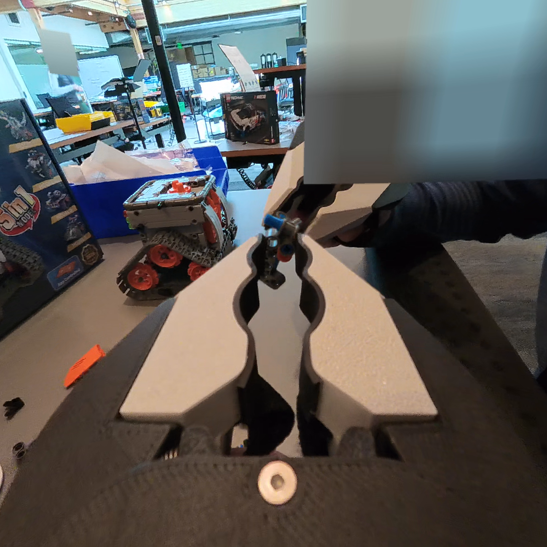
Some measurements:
How much distance separates the camera from the blue bin @ <101, 208> (cm)? Number only.

52.7

Depth-wise, the tracked brick vehicle @ <176, 233> or pixel <403, 364>: which comes first?

pixel <403, 364>

Find the distance between pixel <545, 340> and the camera. [cm] Number only.

26.1

Work out which of pixel <74, 190> and pixel <285, 304> is closer to the camera.

pixel <285, 304>

Quick one: depth of the grey table @ <33, 340> (cm)? Number only.

34.9

camera to pixel <519, 258> distance pls
[cm] Number only.

169.4

Measure the grey table @ <33, 340> to the tracked brick vehicle @ <176, 233>, straight line. [cm] Number only.

19.5

How far away does pixel <50, 163> sit from the point where this was shot (cm)? Number only.

40.6

